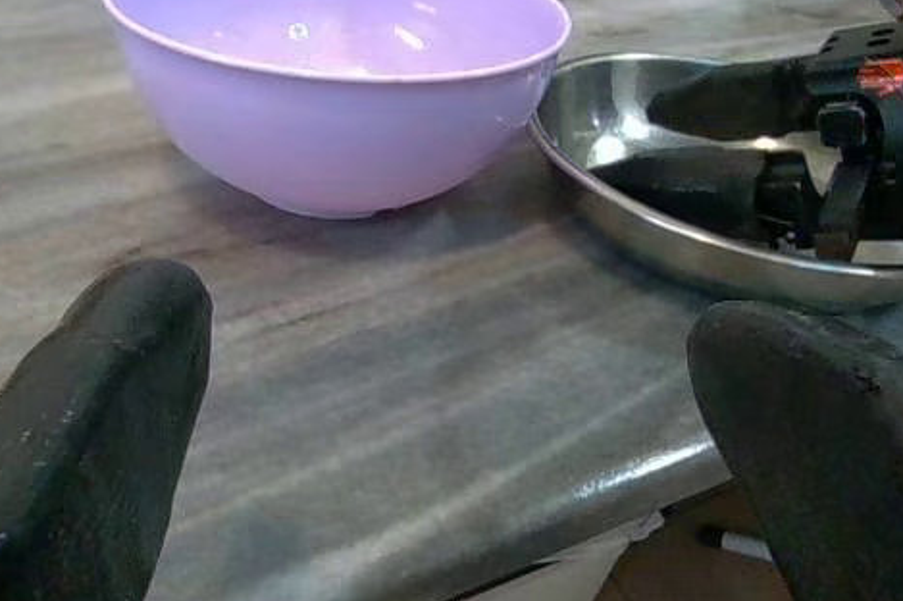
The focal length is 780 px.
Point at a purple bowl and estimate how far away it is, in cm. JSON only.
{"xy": [349, 110], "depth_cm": 19.3}
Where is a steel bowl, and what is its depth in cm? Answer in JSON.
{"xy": [588, 124], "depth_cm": 30.8}
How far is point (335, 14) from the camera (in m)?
0.301
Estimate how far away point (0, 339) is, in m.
0.193
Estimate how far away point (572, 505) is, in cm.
17.2
